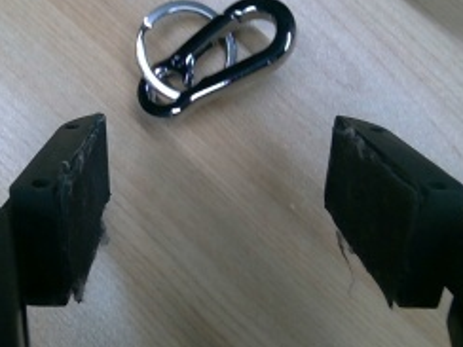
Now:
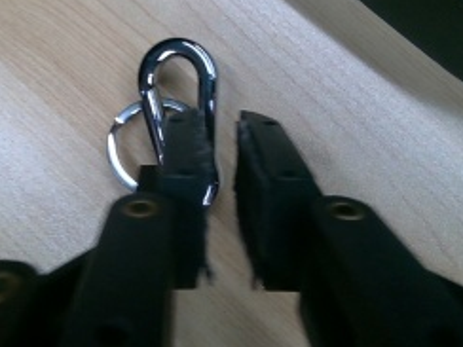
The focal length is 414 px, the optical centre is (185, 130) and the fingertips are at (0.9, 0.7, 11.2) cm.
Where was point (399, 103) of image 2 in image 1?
[431, 33]
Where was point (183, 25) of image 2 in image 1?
out of view
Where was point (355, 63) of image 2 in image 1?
out of view
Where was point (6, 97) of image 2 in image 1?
[40, 22]
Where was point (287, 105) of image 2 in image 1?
[321, 33]
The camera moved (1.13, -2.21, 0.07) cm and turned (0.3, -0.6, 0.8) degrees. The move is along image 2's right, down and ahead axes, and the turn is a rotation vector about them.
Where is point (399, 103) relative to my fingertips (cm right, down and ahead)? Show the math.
In image 1: (431, 33)
Lens distortion: small
Without the rotation = (431, 33) rotated by (-0.3, 0.6, -0.8) degrees = (435, 31)
Parallax in y = 31 - 103 = -72 px
Pixels from centre = 31 - 130 = -99 px
Depth = (focal length * move down - pixels from centre * move ahead) / parallax = (414 * (-2.21) - (-99) * 0.07) / (-72) = (-914.94 - (-6.93)) / (-72) = -908.01 / (-72) = 12.6 cm
Right of the camera = (x - centre x) * depth / focal length = (399 - 185) * 12.6 / 414 = 6.5 cm
Down from the camera = (y - centre y) * depth / focal length = (103 - 130) * 12.6 / 414 = -0.8 cm
Offset = (right, down, depth) - fingertips = (6.5, -0.8, 12.6) - (0.9, 0.7, 11.2) = (5.6, -1.5, 1.4) cm
Is that point where the fingertips would close? no
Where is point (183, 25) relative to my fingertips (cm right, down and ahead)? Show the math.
In image 1: out of view, so can't triangulate
Estimated depth ≈ 12.8 cm
Right of the camera = (x - centre x) * depth / focal length = (183 - 185) * 12.8 / 414 = -0.1 cm
Down from the camera = (y - centre y) * depth / focal length = (25 - 130) * 12.8 / 414 = -3.2 cm
Offset = (right, down, depth) - fingertips = (-0.1, -3.2, 12.8) - (0.9, 0.7, 11.2) = (-1.0, -3.9, 1.6) cm
Is that point where the fingertips would close? no
